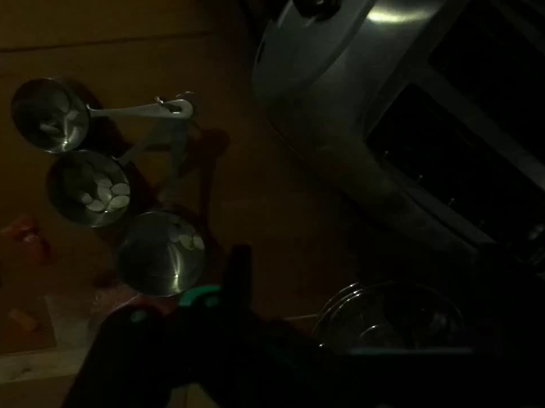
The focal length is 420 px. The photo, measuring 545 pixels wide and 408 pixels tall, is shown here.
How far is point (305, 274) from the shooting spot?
1.506ft

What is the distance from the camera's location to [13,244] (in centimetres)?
42.4

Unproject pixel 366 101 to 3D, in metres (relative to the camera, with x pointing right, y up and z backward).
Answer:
(0.049, 0.053, -0.215)

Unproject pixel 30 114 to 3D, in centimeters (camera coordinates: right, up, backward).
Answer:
(-20.5, 7.7, -36.3)

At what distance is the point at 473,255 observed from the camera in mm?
257

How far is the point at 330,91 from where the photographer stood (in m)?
0.220

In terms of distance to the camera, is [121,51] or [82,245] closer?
[121,51]

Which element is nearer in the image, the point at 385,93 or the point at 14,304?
the point at 385,93

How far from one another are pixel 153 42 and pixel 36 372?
0.355 metres

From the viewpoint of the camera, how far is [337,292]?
0.470 metres

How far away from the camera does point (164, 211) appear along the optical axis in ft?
1.312

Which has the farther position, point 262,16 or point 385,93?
point 262,16

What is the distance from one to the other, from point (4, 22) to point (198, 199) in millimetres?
215

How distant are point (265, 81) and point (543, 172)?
0.609 feet

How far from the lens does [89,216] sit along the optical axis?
15.51 inches

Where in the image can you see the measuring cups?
(63, 187)

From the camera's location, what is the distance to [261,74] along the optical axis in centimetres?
30.0

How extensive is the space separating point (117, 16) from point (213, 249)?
231 mm
